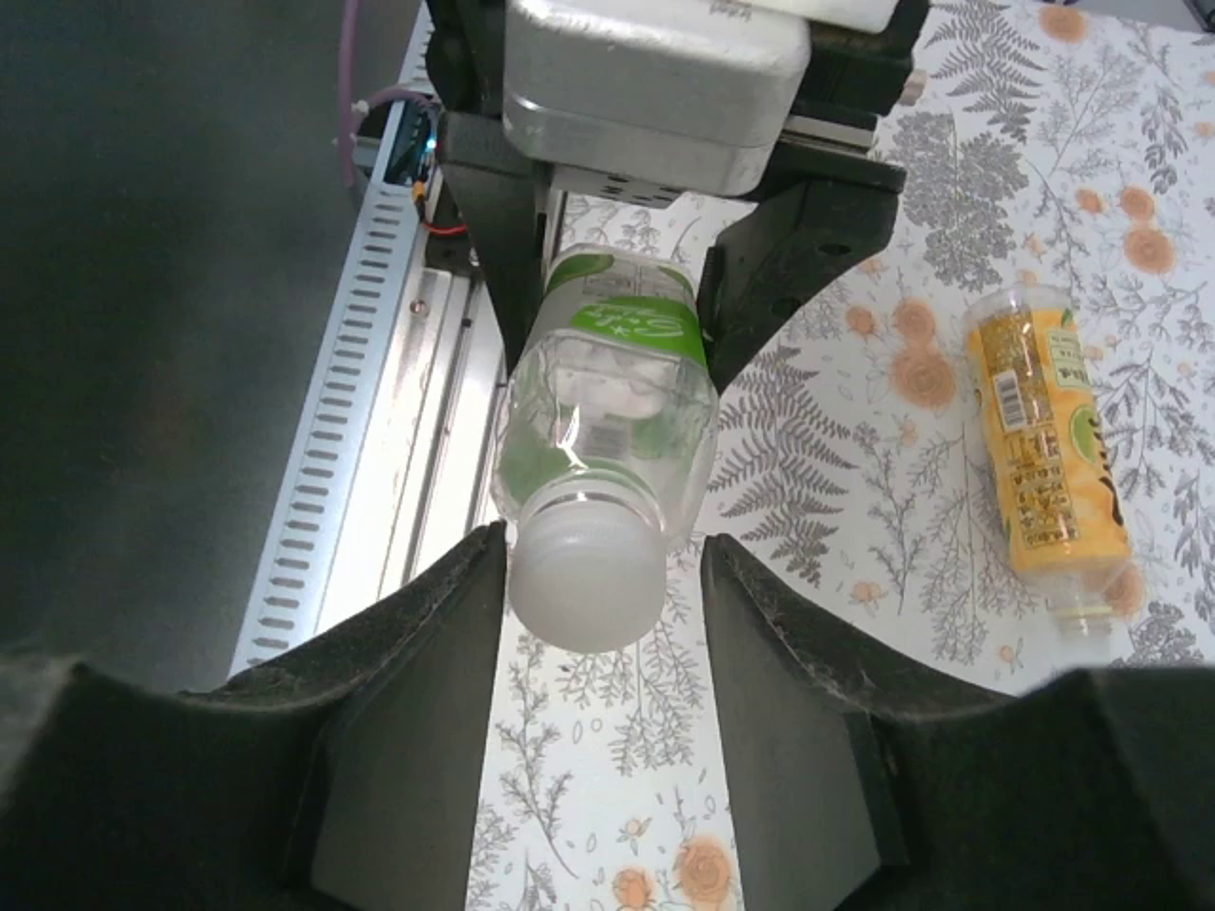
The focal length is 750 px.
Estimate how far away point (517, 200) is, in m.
0.167
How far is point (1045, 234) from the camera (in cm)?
54.5
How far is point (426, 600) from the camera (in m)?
0.105
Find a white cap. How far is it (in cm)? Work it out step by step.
Position in the image: (589, 568)
Opposite edges: (587, 496), (587, 651)
Span in the image = 651 - 496 = 155 px
True span ~ 3.3 cm
Distance = focal length * true span / span in the image = 750 * 3.3 / 155 = 16.0 cm
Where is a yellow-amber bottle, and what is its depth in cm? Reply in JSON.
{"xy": [1065, 530], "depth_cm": 41.3}
